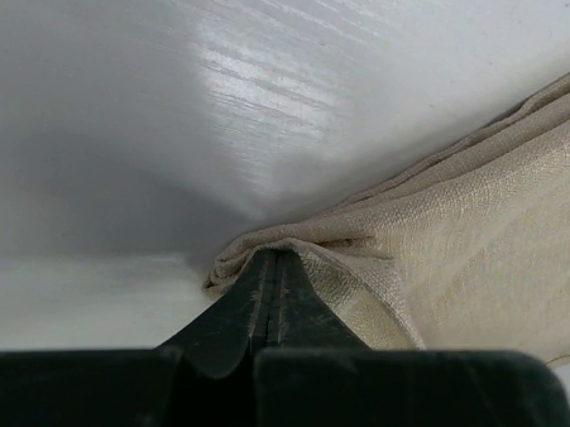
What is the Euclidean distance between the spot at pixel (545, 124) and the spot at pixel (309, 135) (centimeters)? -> About 8.2 cm.
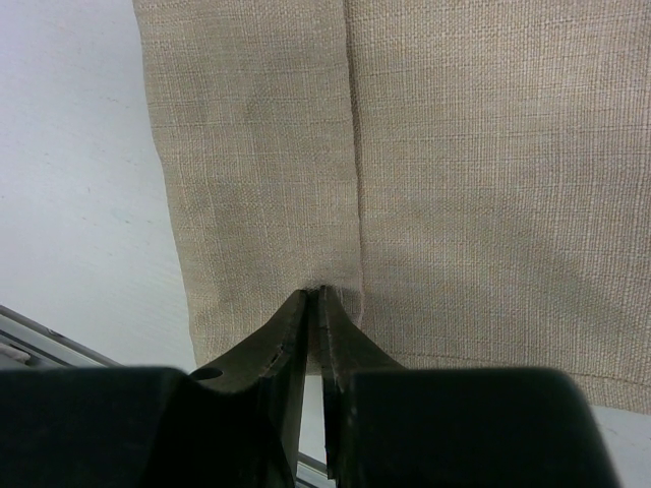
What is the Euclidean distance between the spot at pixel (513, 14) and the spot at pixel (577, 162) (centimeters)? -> About 4.5 cm.
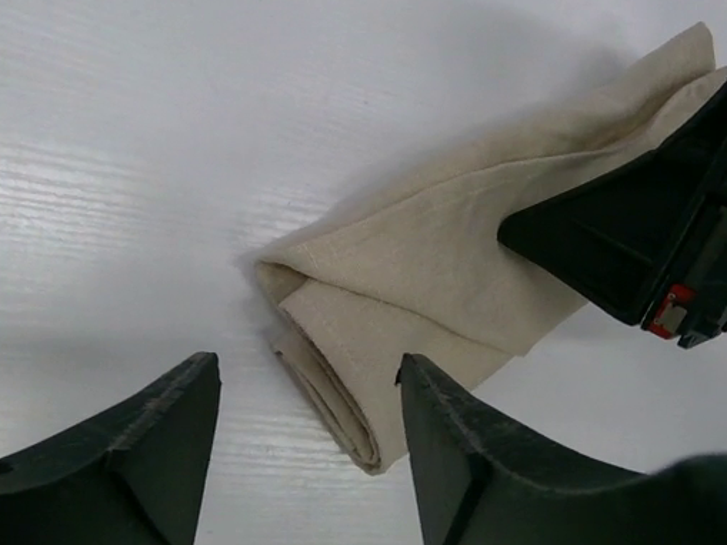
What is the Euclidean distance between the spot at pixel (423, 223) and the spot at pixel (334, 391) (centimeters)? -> About 8.2 cm.
